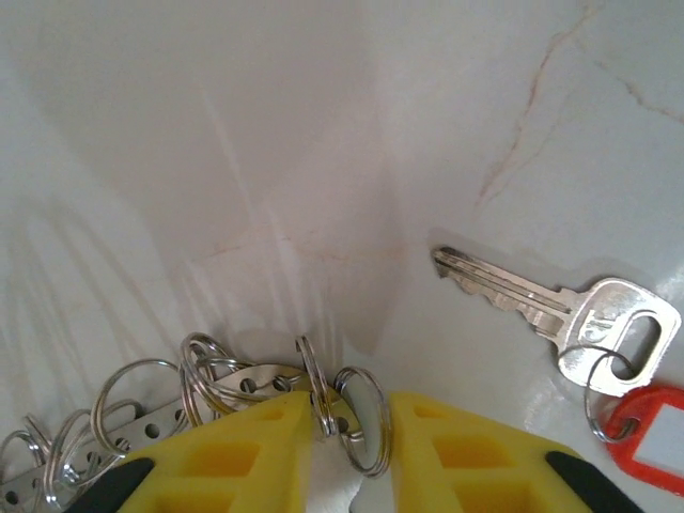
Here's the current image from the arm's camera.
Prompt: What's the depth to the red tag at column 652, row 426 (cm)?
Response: The image puts the red tag at column 652, row 426 at a depth of 8.9 cm.

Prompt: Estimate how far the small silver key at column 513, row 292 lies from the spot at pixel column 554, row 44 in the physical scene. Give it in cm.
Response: The direct distance between the spot at pixel column 554, row 44 and the small silver key at column 513, row 292 works out to 5.3 cm.

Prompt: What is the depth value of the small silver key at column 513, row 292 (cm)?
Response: Looking through the camera, the small silver key at column 513, row 292 is about 9.3 cm away.

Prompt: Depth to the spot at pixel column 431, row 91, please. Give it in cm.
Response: The estimated depth of the spot at pixel column 431, row 91 from the camera is 9.2 cm.

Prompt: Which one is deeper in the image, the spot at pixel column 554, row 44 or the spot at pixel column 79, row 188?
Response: When the spot at pixel column 79, row 188 and the spot at pixel column 554, row 44 are compared by camera distance, the farther is the spot at pixel column 79, row 188.

